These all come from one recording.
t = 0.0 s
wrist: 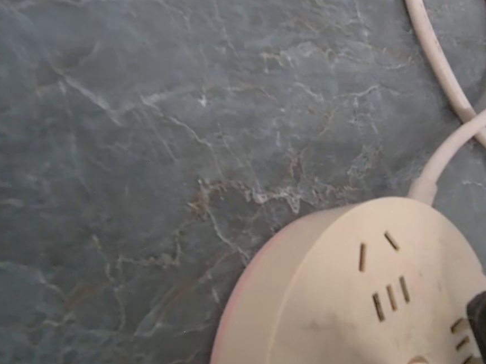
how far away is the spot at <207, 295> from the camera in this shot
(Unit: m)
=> About 0.106 m from the camera.
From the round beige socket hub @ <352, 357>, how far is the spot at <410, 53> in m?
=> About 0.143 m.
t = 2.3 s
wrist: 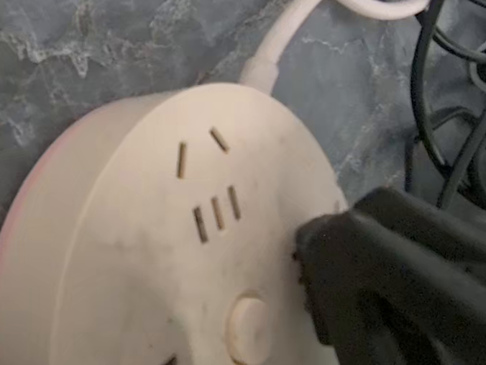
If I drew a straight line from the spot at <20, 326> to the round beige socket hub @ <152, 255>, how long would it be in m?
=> approx 0.029 m
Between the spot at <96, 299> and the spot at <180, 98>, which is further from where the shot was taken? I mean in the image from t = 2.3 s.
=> The spot at <180, 98>, I'd say.
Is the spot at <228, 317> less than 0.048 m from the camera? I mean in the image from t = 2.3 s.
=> No
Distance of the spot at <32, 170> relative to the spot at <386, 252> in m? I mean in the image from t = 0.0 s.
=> Estimated: 0.091 m.
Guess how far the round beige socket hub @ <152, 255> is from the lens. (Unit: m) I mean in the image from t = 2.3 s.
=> 0.098 m from the camera.
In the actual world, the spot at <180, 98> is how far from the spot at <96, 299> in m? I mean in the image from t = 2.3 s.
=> Somewhere around 0.045 m.
